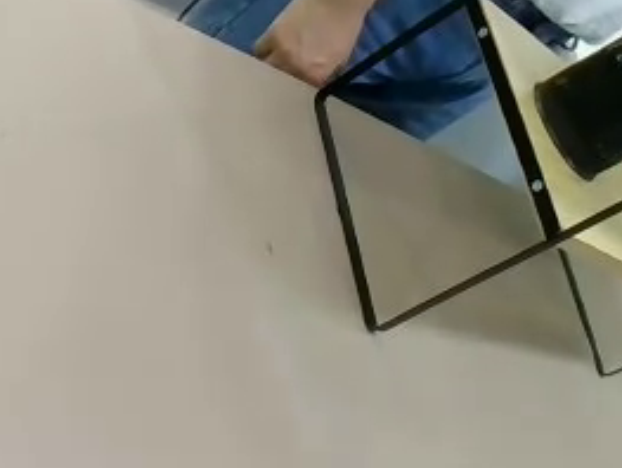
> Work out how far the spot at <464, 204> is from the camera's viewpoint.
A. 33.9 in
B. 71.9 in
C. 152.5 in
A
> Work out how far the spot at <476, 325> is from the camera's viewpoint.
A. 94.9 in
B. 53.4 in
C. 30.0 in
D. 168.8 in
C
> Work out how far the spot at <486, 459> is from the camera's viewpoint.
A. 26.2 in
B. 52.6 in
A
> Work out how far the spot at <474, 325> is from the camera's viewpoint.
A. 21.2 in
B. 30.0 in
B
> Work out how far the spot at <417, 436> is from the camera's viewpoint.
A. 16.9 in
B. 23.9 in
B
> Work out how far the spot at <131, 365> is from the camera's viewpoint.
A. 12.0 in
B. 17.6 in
B
